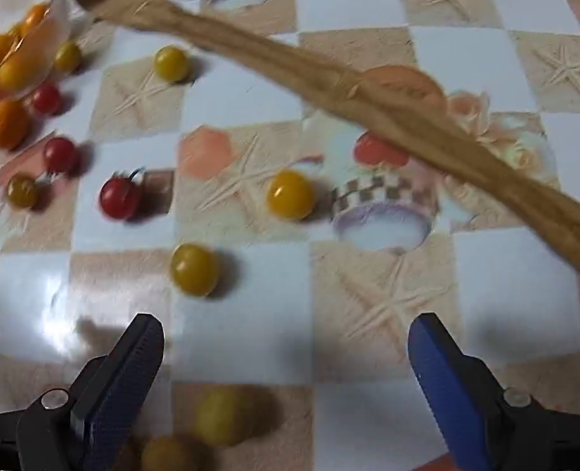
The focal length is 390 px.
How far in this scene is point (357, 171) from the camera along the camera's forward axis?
7.14 inches

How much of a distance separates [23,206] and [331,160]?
0.184 m

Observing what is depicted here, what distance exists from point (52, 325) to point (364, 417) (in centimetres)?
16.9

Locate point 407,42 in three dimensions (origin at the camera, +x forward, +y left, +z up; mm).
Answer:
(197, -68, 111)

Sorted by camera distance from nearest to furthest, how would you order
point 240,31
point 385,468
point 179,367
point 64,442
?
point 64,442, point 385,468, point 179,367, point 240,31

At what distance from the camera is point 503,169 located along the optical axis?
0.162m

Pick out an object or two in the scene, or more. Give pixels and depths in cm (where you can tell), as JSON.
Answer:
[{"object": "long wooden shoehorn-like stick", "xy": [389, 129], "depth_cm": 17.4}, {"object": "bowl", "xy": [10, 47]}]

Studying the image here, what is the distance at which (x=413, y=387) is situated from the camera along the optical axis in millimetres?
153

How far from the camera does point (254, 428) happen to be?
15.8 cm

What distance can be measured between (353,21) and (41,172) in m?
0.217

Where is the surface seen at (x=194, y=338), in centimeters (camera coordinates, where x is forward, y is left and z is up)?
(17.2, 4.4, -4.8)

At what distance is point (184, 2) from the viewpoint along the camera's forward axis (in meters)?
0.231

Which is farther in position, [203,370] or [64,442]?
[203,370]

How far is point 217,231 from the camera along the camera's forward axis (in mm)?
184

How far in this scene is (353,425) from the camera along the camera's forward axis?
153 millimetres

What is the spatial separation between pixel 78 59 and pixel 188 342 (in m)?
0.205

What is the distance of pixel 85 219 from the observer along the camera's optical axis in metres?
0.196
